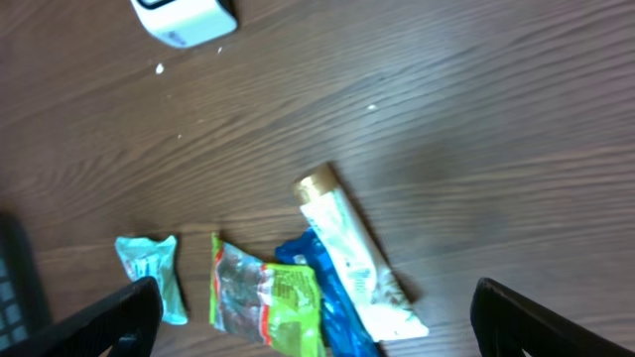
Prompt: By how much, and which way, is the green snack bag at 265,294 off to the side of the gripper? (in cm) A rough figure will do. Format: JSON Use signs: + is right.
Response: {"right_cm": -6}

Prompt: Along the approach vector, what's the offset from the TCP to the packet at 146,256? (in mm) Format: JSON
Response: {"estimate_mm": 264}

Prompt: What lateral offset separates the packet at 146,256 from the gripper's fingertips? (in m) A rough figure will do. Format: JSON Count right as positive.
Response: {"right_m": -0.22}

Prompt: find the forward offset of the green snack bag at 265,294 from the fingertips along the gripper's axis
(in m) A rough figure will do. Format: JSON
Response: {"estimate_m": 0.21}

